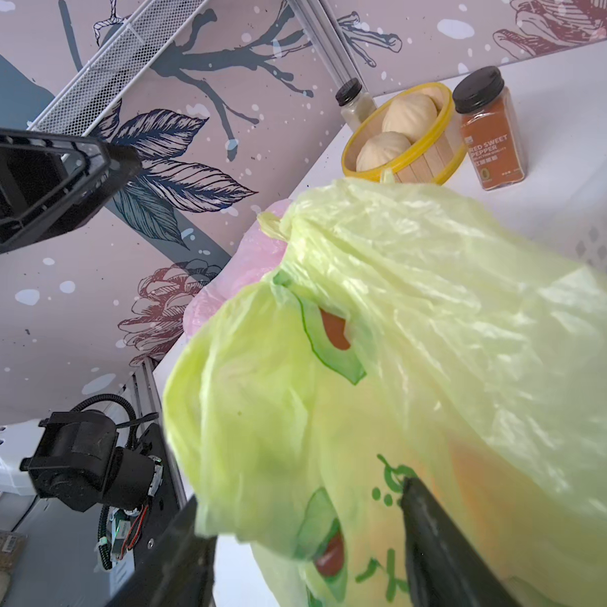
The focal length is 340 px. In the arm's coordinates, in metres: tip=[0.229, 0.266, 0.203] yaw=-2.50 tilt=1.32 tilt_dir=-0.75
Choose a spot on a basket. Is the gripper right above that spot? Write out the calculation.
Basket: pixel (428, 163)
Where the gripper would land: (492, 593)
Error right in the image ≈ 0.076 m, after correcting for the viewing angle (in raw pixels, the point is left of the landing spot)
Error up in the image ≈ 0.380 m
Image right, in the arm's axes = (cos(yaw), sin(yaw)) = (cos(-2.50), sin(-2.50)) = (-0.801, -0.598)
Image up, in the arm's axes = (-sin(yaw), cos(yaw)) = (0.598, -0.801)
Move = error right · image right + error up · image up = 0.076 · (-0.801, -0.598) + 0.380 · (0.598, -0.801) = (0.166, -0.350) m
Target = tip + move = (0.229, 0.266) + (0.166, -0.350) = (0.395, -0.084) m
Length of the move = √(0.166² + (-0.350)²) = 0.387 m
Lined up (within 0.02 m)? 0.387 ≥ 0.02, so no
